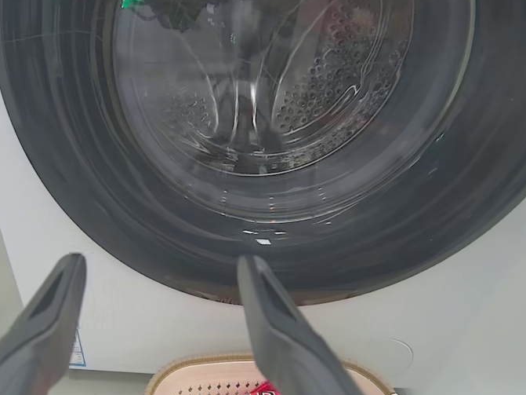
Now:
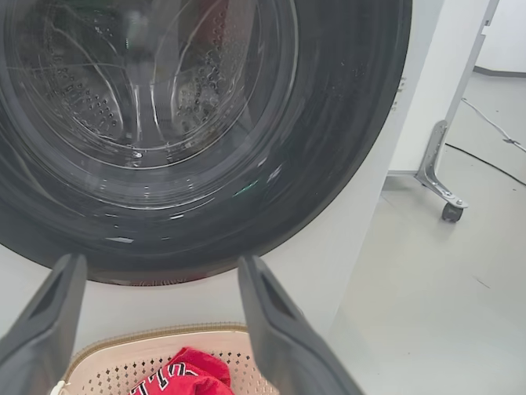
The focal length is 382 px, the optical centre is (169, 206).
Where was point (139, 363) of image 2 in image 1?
[224, 385]
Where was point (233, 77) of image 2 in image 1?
[365, 79]
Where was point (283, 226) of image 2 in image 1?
[410, 254]
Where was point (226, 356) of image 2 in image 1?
hidden
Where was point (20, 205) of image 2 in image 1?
[119, 204]
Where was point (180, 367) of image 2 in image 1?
out of view
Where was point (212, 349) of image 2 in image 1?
hidden
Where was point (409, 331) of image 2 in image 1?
out of view
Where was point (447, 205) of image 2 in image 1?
out of view
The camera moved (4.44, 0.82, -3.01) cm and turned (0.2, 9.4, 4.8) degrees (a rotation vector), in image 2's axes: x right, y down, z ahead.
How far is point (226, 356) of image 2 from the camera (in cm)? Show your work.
In image 1: hidden, so can't triangulate
Estimated depth ≈ 52.3 cm
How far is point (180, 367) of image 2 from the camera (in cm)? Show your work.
In image 1: out of view, so can't triangulate
Estimated depth ≈ 49.3 cm
